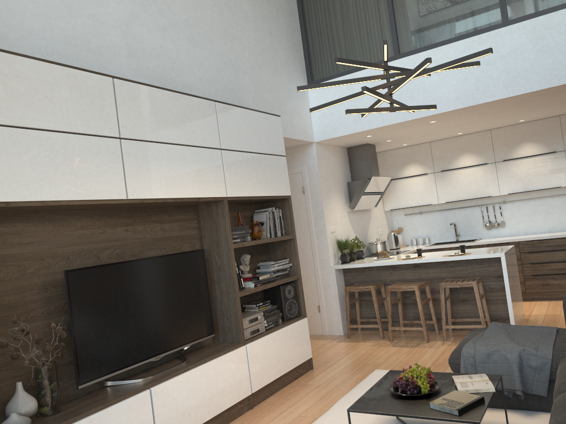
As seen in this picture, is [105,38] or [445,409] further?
[105,38]

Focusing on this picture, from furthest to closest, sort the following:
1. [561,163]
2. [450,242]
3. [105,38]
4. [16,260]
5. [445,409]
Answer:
[450,242]
[561,163]
[105,38]
[16,260]
[445,409]

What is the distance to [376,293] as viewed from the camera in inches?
235

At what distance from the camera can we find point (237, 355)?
378 cm

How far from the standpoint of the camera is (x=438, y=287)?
5.57 metres

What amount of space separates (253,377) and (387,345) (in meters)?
1.91

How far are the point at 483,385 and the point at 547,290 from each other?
171 inches

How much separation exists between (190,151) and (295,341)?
203 cm

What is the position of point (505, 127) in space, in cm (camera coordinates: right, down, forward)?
(310, -118, 684)

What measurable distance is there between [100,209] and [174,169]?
0.56m

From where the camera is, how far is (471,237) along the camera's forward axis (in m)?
7.44

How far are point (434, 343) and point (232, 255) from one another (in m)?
2.52

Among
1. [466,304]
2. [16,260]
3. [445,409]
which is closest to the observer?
[445,409]

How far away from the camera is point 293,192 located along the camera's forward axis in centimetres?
627

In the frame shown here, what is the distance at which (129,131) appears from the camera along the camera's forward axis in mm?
3157

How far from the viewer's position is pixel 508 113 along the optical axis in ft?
19.2

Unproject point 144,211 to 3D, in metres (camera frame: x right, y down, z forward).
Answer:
(-1.02, 0.00, 3.61)

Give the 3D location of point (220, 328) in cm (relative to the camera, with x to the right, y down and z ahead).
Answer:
(-51, 95, 400)

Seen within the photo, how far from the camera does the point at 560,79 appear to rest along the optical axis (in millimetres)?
4670

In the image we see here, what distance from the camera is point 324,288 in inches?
240

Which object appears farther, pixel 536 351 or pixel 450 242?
pixel 450 242

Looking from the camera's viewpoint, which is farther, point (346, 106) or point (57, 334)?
point (346, 106)

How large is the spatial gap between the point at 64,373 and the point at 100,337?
0.93 feet
